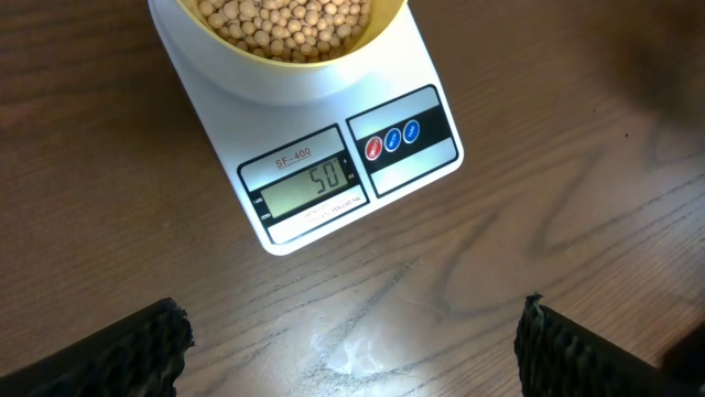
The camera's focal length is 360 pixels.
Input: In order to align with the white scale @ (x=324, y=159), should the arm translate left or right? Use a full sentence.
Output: Horizontally, the white scale is offset from the gripper to the left.
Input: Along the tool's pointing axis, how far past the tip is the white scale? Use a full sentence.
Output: Along the gripper's pointing direction, the white scale lies ahead of the fingertips by 0.141 meters.
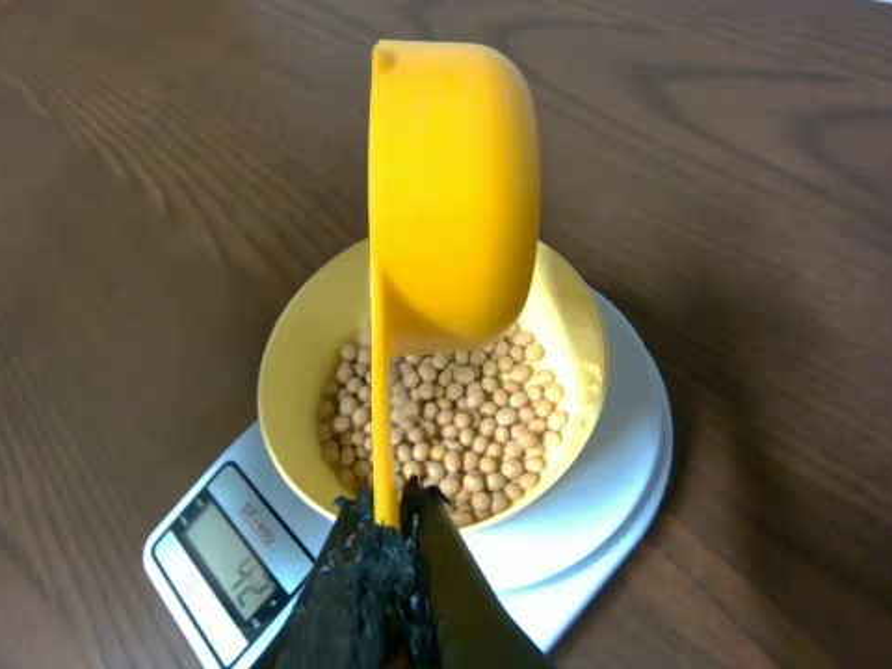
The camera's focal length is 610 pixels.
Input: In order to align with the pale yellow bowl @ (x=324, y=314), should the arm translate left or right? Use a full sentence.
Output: Horizontally, the pale yellow bowl is offset from the gripper to the left.
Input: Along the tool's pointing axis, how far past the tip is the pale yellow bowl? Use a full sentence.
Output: Along the gripper's pointing direction, the pale yellow bowl lies ahead of the fingertips by 0.149 meters.
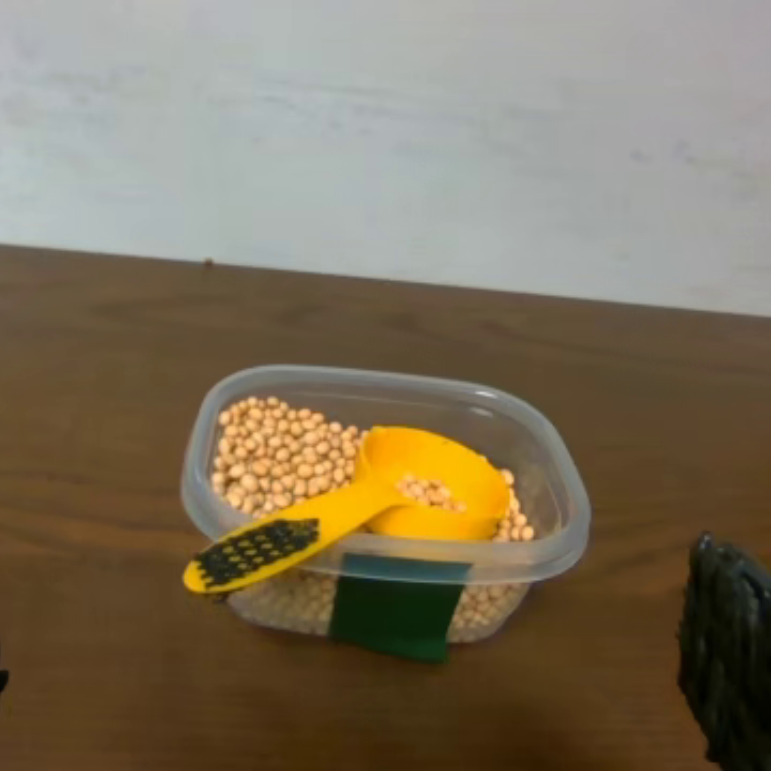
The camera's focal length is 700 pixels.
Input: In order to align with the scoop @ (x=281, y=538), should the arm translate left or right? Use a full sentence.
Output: Horizontally, the scoop @ (x=281, y=538) is offset from the gripper to the left.
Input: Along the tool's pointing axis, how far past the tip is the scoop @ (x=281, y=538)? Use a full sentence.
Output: Along the gripper's pointing direction, the scoop @ (x=281, y=538) lies ahead of the fingertips by 0.112 meters.
